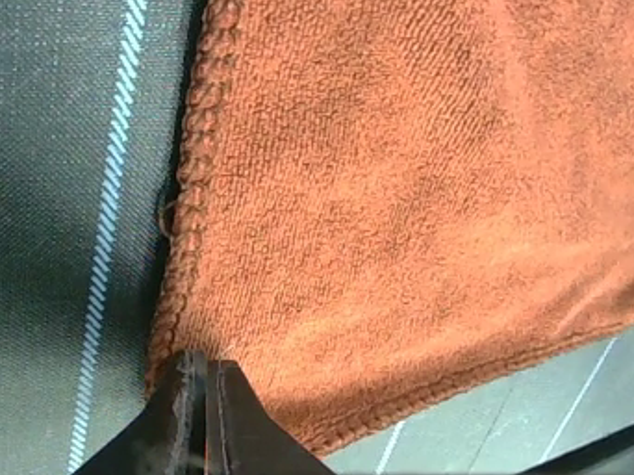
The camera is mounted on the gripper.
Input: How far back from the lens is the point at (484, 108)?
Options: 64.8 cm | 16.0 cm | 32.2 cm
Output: 16.0 cm
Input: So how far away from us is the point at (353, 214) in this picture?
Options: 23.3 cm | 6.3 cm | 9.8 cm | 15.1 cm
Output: 15.1 cm
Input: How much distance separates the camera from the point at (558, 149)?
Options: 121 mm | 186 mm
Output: 186 mm
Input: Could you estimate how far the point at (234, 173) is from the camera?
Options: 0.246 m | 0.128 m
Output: 0.128 m
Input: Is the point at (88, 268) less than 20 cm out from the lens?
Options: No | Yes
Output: Yes
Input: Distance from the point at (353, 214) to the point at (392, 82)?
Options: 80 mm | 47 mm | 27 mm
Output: 27 mm
